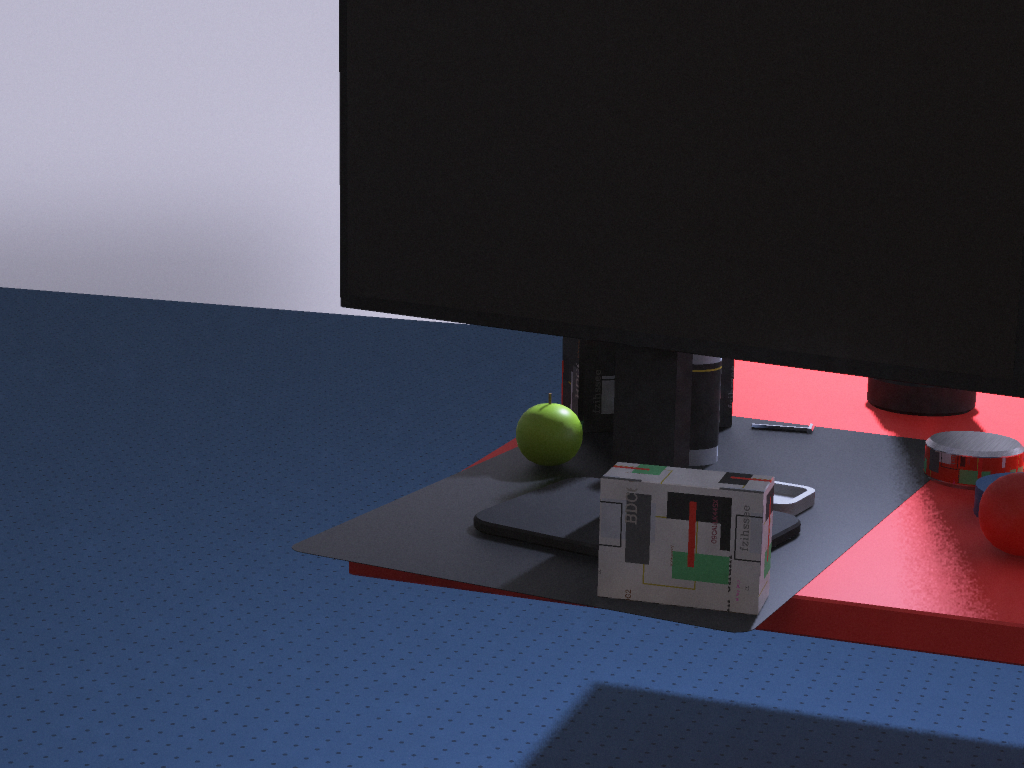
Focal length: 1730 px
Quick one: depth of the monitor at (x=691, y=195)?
1.28 m

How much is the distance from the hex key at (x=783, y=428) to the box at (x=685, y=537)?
0.55 m

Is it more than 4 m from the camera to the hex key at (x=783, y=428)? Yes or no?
no

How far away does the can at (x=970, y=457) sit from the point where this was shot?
1.48 m

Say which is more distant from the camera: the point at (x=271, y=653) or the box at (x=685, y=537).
the point at (x=271, y=653)

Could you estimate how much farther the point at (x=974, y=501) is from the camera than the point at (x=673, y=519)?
0.26 m

